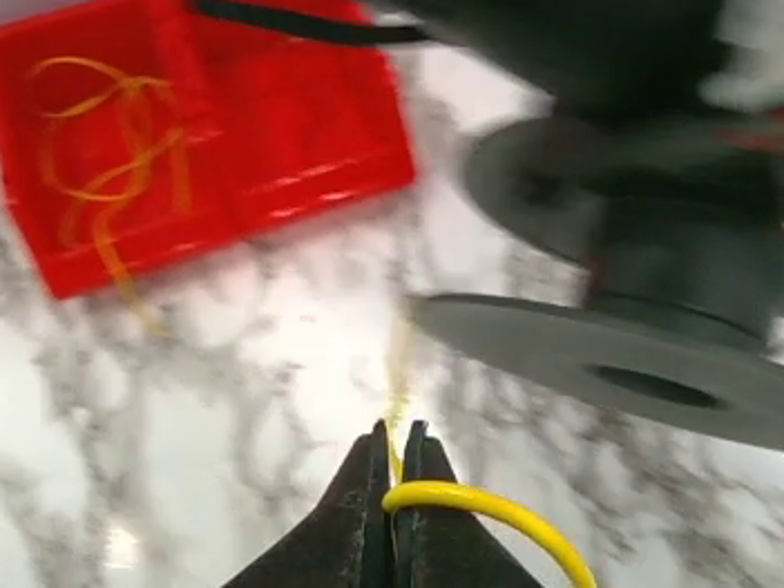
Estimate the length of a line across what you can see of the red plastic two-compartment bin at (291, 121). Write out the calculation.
Actual size: about 23.8 cm
Edge pixels: (2, 171), (388, 60)
Apparent size = sqrt((388 - 2)^2 + (171 - 60)^2) = 402 px
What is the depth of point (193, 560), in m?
0.491
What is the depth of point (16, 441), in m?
0.524
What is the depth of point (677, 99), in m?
0.185
